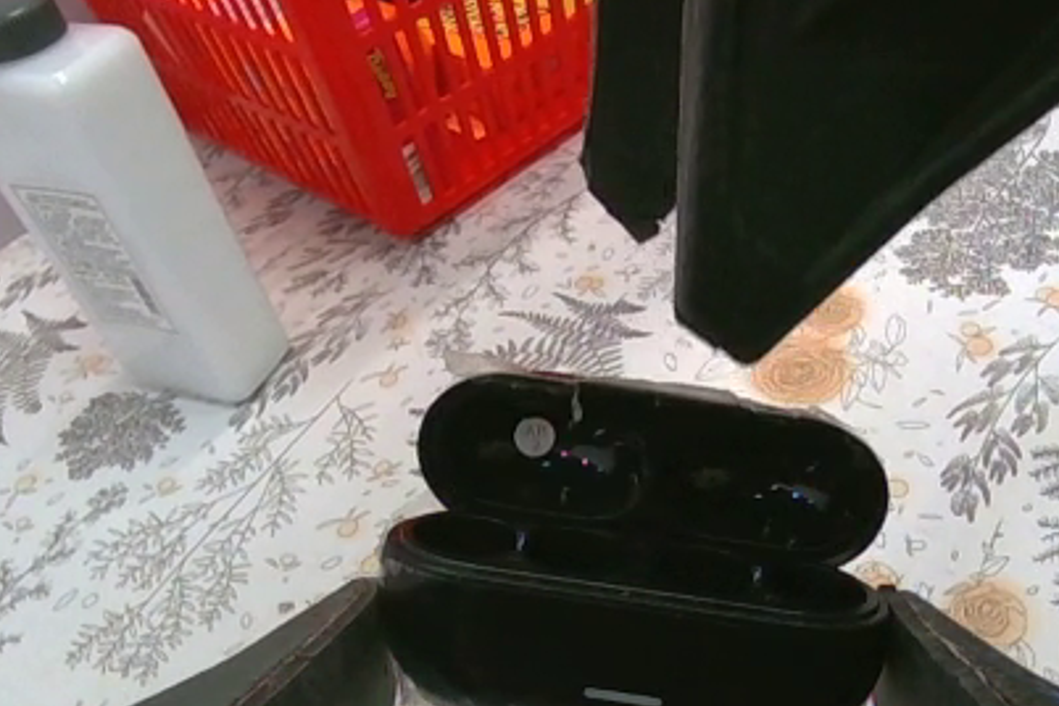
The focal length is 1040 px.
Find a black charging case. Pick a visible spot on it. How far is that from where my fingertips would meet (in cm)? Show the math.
Where the fingertips would meet: at (636, 611), depth ≈ 14.9 cm
Black charging case: at (628, 583), depth ≈ 13.0 cm
Ahead = object depth − fingertip depth = 13.0 − 14.9 = -1.9 cm
Right of the fingertips ≈ -0.1 cm
Down from the fingertips ≈ -0.6 cm
Total distance = √(ahead² + right² + down²) = √((-1.9)² + (-0.1)² + (-0.6)²) = 2.0 cm
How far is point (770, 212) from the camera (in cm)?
11.2
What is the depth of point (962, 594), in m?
0.364
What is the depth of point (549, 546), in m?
0.140
